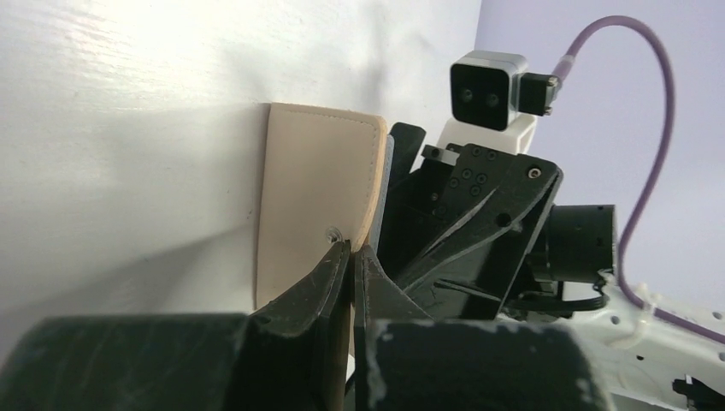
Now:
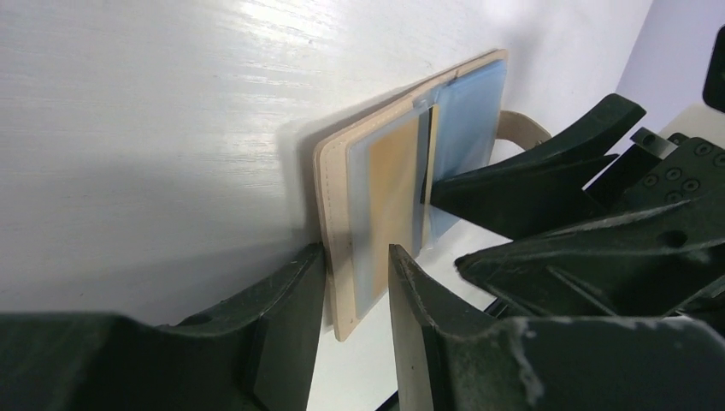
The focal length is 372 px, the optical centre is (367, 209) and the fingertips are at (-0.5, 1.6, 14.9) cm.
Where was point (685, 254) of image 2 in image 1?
[512, 229]
